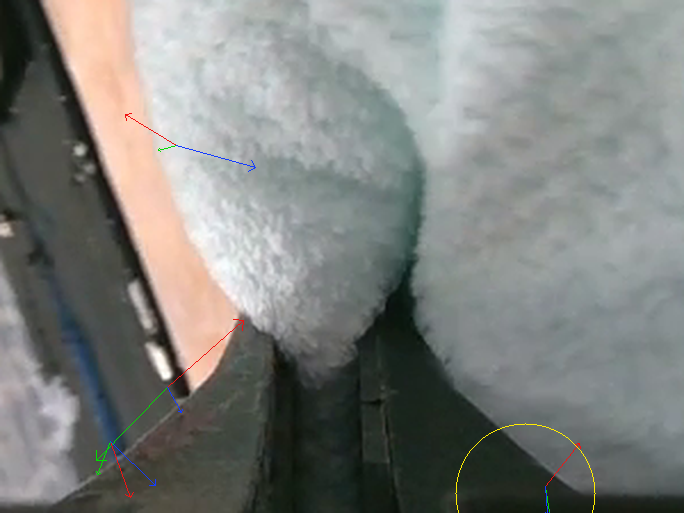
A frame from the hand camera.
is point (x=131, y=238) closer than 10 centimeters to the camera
no
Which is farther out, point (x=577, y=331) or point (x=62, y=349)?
point (x=62, y=349)
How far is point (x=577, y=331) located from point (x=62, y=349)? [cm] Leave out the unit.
25.8
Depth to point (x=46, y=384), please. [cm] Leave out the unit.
36.4
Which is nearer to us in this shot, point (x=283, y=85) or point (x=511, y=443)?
point (x=511, y=443)
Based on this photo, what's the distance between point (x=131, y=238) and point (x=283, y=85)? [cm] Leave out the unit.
17.6
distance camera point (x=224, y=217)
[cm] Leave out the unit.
11.8
